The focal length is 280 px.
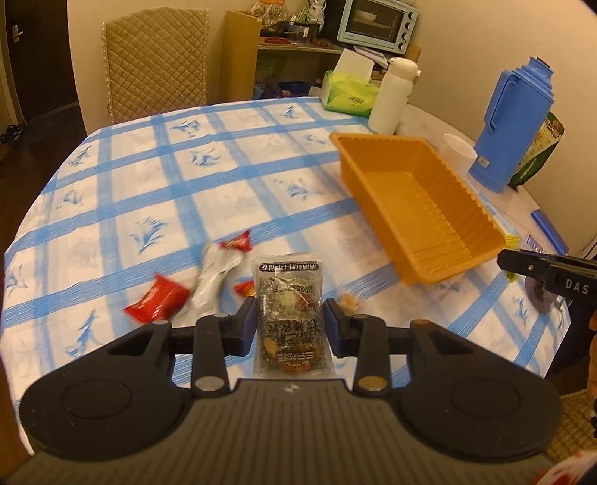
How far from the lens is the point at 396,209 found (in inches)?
16.64

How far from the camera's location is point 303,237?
0.35 metres

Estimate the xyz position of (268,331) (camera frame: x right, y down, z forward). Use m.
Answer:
(-0.012, 0.049, 0.138)

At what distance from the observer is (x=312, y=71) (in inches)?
53.49

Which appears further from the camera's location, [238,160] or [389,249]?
[238,160]

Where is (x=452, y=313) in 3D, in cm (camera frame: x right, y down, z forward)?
(21.3, 10.2, 31.3)

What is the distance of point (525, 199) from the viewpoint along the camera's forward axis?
57.4 centimetres

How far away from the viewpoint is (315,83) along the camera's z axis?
1371 mm

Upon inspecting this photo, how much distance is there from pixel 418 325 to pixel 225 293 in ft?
0.76

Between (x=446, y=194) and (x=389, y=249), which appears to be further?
(x=446, y=194)

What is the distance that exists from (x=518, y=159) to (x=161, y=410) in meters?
0.76

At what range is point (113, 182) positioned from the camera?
364 mm

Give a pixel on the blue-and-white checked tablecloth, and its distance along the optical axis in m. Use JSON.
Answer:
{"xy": [149, 168], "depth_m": 0.393}

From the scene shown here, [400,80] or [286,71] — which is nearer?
[400,80]

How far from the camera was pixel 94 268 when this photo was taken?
0.891 feet

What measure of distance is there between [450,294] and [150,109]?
1.18 meters

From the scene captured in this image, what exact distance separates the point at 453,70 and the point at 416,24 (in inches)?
13.07

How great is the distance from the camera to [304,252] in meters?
0.34
